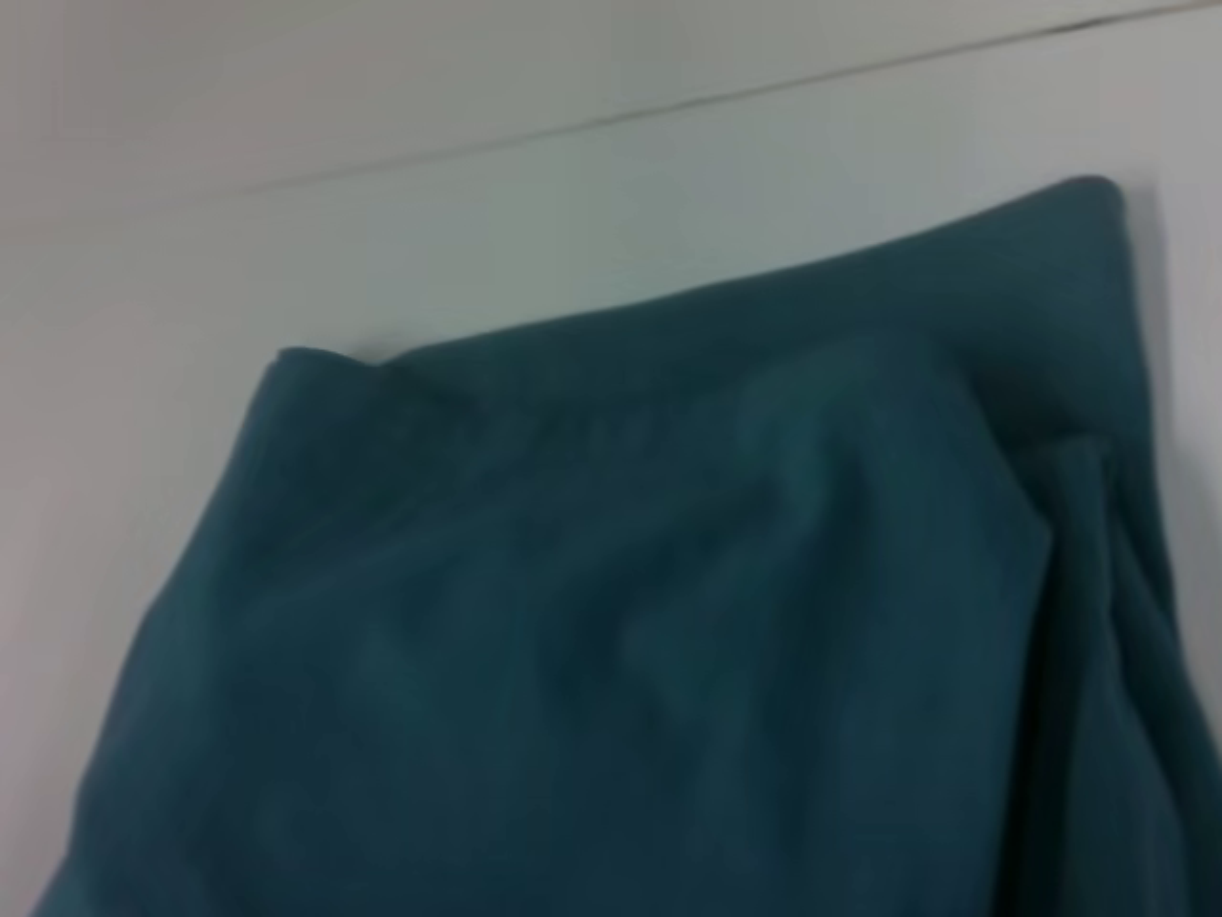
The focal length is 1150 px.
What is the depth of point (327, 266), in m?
0.424
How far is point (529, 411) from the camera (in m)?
0.334
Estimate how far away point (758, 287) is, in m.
0.318
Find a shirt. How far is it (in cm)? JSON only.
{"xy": [629, 629], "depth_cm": 24.8}
